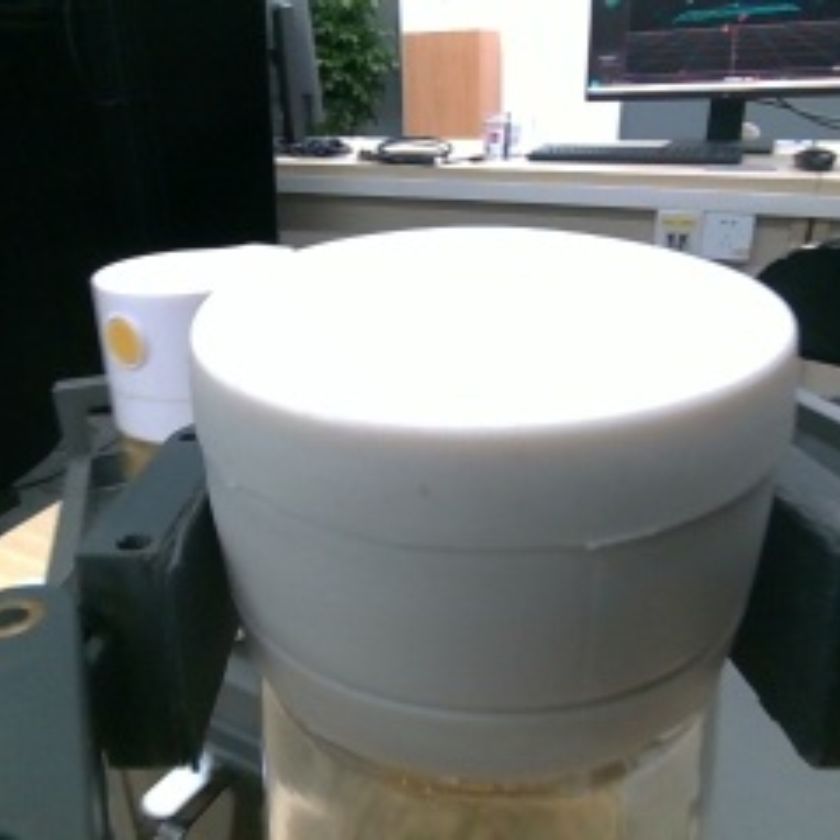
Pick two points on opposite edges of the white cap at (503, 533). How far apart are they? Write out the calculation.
True size ~ 5.2 cm
Edge pixels: (222, 533), (761, 533)
Size in pixels = 761 - 222 = 539 px
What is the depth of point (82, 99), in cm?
150.7
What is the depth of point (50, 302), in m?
1.529
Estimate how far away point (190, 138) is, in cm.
148.1
